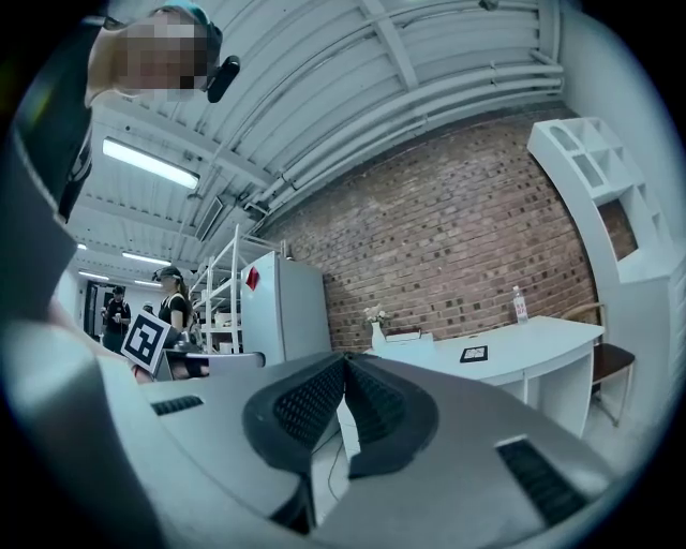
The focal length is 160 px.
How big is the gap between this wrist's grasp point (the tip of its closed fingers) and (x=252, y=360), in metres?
0.146

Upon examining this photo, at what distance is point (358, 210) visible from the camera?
4.877 ft

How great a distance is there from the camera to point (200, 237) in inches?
92.68

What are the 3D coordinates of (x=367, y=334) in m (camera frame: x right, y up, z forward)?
(0.191, -0.514, 1.248)

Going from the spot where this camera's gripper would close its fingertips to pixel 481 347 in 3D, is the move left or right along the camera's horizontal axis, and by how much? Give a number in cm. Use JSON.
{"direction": "right", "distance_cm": 63.1}

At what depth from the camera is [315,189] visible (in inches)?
74.39

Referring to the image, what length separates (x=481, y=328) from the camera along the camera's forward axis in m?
0.821

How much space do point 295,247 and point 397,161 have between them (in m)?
1.457

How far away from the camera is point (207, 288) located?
1.779 metres

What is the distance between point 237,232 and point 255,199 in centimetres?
73.7

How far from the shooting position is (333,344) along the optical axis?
139.6 cm

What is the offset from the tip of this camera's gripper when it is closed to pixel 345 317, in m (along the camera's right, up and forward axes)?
(0.026, -0.362, 1.272)

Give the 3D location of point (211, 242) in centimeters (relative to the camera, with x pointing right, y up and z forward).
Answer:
(-253.1, 53.4, 257.2)

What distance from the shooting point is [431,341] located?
2.582 ft

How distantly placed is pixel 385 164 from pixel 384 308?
1360mm

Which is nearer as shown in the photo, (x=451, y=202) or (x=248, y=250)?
(x=451, y=202)

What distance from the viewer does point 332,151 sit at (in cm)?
144.1

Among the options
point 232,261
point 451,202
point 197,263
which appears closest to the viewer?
point 451,202

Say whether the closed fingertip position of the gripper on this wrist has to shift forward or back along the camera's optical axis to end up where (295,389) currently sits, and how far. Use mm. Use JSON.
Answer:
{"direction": "back", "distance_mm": 50}

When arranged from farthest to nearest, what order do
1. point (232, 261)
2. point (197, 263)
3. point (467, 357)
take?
point (197, 263) > point (232, 261) > point (467, 357)

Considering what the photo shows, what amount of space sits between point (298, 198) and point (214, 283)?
6.182 ft

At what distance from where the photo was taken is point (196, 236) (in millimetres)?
2372

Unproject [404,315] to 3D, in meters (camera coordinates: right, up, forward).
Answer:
(0.449, -0.331, 1.118)

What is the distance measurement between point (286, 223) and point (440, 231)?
1846mm

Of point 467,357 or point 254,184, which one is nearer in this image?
point 467,357

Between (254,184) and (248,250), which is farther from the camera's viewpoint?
(254,184)

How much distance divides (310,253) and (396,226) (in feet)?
3.102
